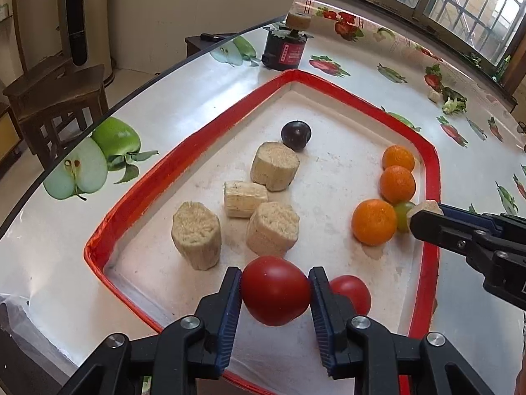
Let me know the depth of the beige chunk @ (196, 227).
a: 8.9 inches
b: 5.1 inches
c: 2.9 inches
-> b
Not the length, the width: how wide is the red tomato @ (274, 287)?
a: 1.2 inches
b: 0.7 inches
c: 1.9 inches
d: 0.4 inches
-> a
Give me the depth of the red tomato @ (274, 287).
a: 4.1 inches
b: 2.9 inches
-> a
Length of the straight line joining the red tomato @ (274, 287) and the beige chunk @ (196, 227)?
a: 2.1 inches
b: 3.9 inches
c: 7.3 inches
d: 1.1 inches
-> a
